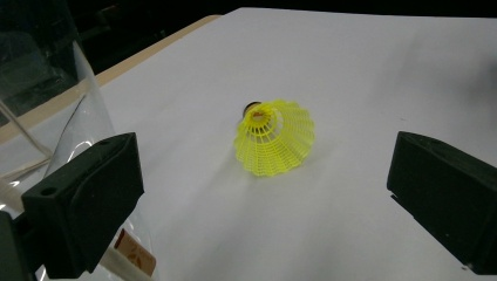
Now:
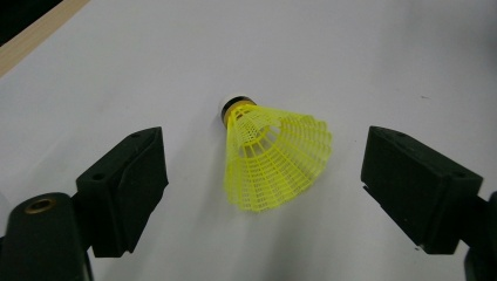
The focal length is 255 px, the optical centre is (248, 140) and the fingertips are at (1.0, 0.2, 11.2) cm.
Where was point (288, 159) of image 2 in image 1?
[286, 146]
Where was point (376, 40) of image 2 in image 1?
[373, 78]
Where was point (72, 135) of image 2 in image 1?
[138, 122]
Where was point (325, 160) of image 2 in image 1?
[310, 145]
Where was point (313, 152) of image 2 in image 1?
[303, 139]
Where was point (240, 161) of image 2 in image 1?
[250, 143]
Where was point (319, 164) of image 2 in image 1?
[306, 148]
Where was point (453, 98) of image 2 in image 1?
[426, 122]
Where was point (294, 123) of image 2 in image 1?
[291, 118]
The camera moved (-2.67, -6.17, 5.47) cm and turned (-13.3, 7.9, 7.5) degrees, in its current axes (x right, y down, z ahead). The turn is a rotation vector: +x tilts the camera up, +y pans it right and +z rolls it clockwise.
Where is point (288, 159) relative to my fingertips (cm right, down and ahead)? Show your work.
Match in image 1: (286, 146)
Lens distortion: small
Corrected for the turn = (286, 146) rotated by (13.3, -7.9, -7.5) degrees = (248, 84)
Shift in y = 84 - 159 = -75 px
Pixels from centre = 84 - 140 = -56 px
Depth = (focal length * move down - pixels from centre * move ahead) / shift = (255 * (-6.17) - (-56) * 5.47) / (-75) = (-1573.35 - (-306.32)) / (-75) = -1267.03 / (-75) = 16.9 cm
Right of the camera = (x - centre x) * depth / focal length = (288 - 248) * 16.9 / 255 = 2.7 cm
Down from the camera = (y - centre y) * depth / focal length = (159 - 140) * 16.9 / 255 = 1.3 cm
Offset = (right, down, depth) - fingertips = (2.7, 1.3, 16.9) - (1.0, 0.2, 11.2) = (1.7, 1.1, 5.7) cm
Is that point where the fingertips would close? no
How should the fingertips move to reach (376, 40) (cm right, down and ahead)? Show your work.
Match in image 1: (373, 78)
Lens distortion: small
Corrected for the turn = (373, 78) rotated by (13.3, -7.9, -7.5) degrees = (328, 1)
Shift in x = 328 - 376 = -48 px
Pixels from centre = 328 - 248 = 80 px
Depth = (focal length * move right - pixels from centre * move ahead) / shift = (255 * (-2.67) - 80 * 5.47) / (-48) = (-680.85 - 437.6) / (-48) = -1118.45 / (-48) = 23.3 cm
Right of the camera: about 11.8 cm
Down from the camera: about -9.3 cm
Offset = (right, down, depth) - fingertips = (11.8, -9.3, 23.3) - (1.0, 0.2, 11.2) = (10.8, -9.5, 12.1) cm
Is that point where the fingertips would close? no
